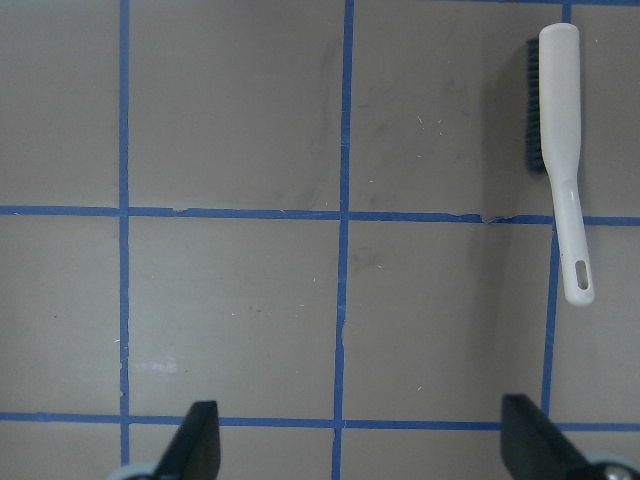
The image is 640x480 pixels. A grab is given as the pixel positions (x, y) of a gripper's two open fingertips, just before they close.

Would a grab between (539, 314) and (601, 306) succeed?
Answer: No

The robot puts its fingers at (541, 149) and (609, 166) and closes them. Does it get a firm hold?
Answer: No

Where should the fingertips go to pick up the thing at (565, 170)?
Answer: [[511, 165], [589, 167]]

